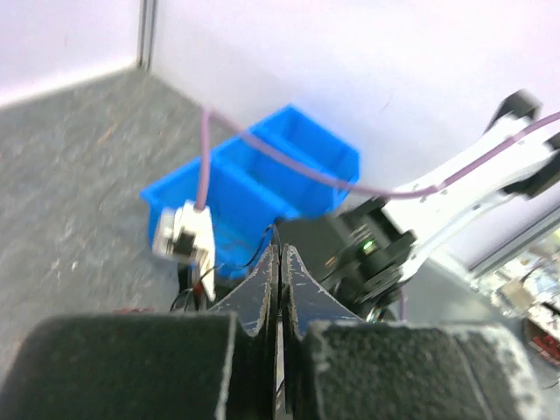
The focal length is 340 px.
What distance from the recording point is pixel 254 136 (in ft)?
2.360

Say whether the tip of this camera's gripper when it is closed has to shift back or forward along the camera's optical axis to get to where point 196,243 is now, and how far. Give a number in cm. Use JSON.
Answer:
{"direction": "forward", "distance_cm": 12.6}

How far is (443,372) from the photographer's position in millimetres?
30

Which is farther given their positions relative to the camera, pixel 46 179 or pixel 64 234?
pixel 46 179

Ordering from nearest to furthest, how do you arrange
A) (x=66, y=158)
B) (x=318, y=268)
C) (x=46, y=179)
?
1. (x=318, y=268)
2. (x=46, y=179)
3. (x=66, y=158)

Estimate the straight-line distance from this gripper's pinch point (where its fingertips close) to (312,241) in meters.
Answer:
0.117

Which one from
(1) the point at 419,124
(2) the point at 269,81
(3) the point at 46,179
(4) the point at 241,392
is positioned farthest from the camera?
(2) the point at 269,81

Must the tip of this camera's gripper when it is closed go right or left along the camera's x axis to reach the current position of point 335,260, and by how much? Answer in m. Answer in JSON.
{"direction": "right", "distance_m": 0.040}

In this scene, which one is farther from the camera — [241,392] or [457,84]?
[457,84]

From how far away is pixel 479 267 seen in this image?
2.681 ft

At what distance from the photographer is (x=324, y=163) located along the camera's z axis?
0.840 meters

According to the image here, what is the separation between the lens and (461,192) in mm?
344

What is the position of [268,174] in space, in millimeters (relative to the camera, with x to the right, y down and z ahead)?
(-38, -79, 747)

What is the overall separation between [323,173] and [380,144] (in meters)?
0.144

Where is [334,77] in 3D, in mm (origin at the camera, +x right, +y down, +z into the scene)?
(107, -289, 740)

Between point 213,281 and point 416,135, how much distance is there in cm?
59.2

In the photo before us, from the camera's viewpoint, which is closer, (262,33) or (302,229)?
(302,229)

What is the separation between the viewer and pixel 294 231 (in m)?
0.269

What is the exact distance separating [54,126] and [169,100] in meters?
0.270

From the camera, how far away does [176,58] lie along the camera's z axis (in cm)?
88.8

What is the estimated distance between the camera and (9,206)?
0.526 metres

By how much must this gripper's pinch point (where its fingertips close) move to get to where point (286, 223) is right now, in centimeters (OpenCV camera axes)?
(0.3, -0.9, 12.3)

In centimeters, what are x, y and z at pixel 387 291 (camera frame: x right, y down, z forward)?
(15.3, 12.2, 51.5)

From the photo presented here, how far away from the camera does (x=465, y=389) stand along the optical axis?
29 mm

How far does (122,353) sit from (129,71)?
98.7cm

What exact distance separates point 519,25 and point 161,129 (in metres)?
0.706

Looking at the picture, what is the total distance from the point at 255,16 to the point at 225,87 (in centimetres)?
19.1
